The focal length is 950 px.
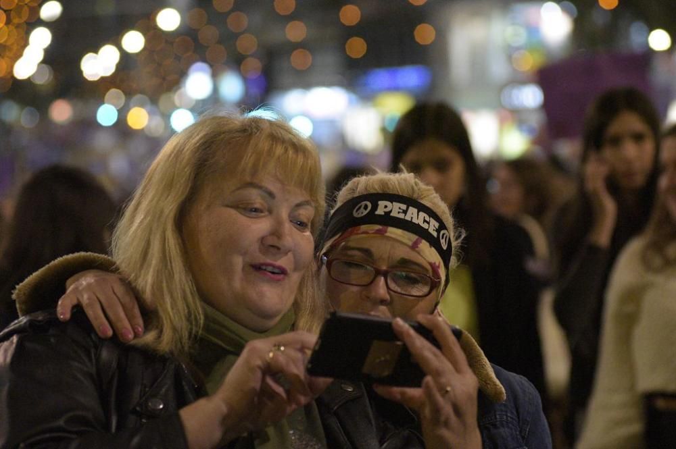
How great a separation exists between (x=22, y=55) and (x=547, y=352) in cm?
712

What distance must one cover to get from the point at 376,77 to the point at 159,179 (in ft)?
147

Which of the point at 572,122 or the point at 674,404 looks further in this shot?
the point at 572,122

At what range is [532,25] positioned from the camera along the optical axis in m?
34.0

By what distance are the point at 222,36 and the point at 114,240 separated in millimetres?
39503

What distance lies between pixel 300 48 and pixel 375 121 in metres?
17.2

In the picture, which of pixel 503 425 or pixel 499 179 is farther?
pixel 499 179

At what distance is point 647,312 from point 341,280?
6.50 ft

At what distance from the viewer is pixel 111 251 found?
3039 millimetres

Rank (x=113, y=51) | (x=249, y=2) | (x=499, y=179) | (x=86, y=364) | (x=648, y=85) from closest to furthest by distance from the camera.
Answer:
(x=86, y=364) → (x=648, y=85) → (x=499, y=179) → (x=113, y=51) → (x=249, y=2)

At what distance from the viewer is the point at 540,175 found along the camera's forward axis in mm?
9539

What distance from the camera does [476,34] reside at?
40.2 meters

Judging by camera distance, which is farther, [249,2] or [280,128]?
[249,2]

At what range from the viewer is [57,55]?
17.6 meters

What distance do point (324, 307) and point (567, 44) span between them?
2244cm

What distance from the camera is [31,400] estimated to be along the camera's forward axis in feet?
7.23

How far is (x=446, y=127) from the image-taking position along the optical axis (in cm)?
489

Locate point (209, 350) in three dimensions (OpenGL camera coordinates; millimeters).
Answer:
(-350, -341, -2578)

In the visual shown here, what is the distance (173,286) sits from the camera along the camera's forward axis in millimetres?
2555

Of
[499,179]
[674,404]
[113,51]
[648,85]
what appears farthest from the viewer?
[113,51]

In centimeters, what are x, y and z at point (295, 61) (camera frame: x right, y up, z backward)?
(-238, 922, -5353)

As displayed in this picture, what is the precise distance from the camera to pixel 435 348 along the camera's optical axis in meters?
2.33

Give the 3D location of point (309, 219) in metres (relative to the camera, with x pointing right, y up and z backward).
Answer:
(-0.08, 0.01, -2.78)
